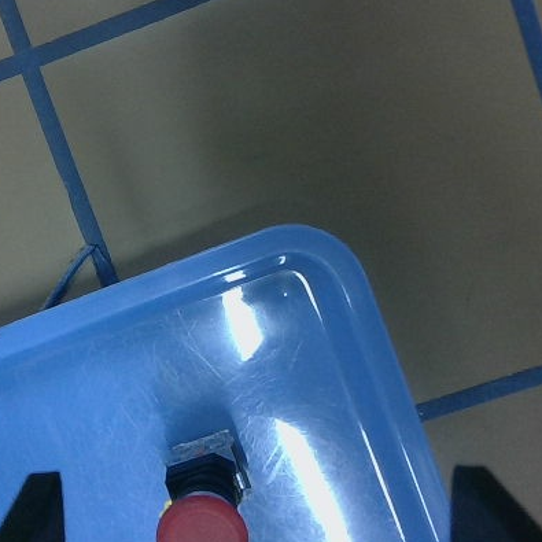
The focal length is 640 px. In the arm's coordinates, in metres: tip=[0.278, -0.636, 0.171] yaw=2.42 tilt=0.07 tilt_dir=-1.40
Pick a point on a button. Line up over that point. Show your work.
Button: pixel (203, 533)
Going straight down, the gripper lands at: (248, 346)
Offset right in the image ≈ -0.019 m
Offset up in the image ≈ -0.061 m
Image right, in the arm's axes = (cos(yaw), sin(yaw)) = (cos(2.42), sin(2.42)) = (-0.751, 0.661)
Image up, in the arm's axes = (-sin(yaw), cos(yaw)) = (-0.661, -0.751)
Move = offset right × image right + offset up × image up = -0.019 × (-0.751, 0.661) + (-0.061) × (-0.661, -0.751) = (0.055, 0.033) m
Goal = tip + move = (0.278, -0.636) + (0.055, 0.033) = (0.333, -0.603) m
Distance to move = √(0.055² + 0.033²) = 0.064 m
Already lined up (within 0.02 m)? 0.064 ≥ 0.02, so no
